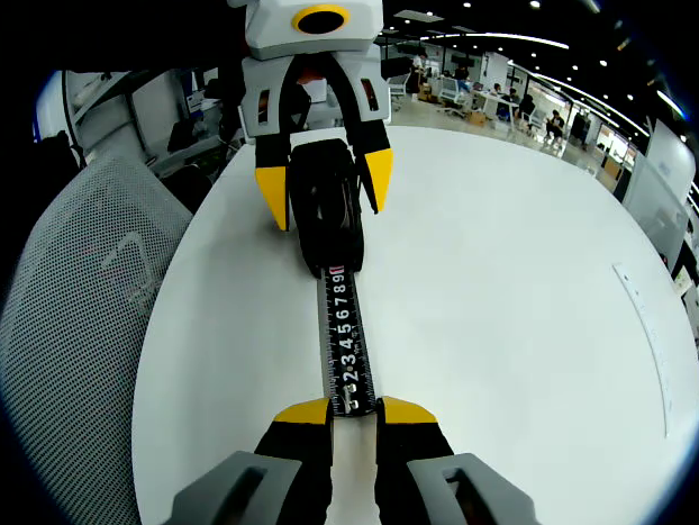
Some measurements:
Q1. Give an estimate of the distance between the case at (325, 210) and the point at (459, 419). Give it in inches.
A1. It comes to 6.3 inches.

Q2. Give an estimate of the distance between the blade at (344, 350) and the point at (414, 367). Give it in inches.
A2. It comes to 1.8 inches.

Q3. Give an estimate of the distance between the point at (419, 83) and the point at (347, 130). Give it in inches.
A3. It comes to 206.2 inches.

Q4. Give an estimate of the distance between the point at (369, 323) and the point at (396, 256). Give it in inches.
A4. It comes to 2.6 inches.

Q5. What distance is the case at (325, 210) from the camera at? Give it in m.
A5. Close to 0.158 metres.

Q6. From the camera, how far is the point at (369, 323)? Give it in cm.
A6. Close to 15.6 centimetres.

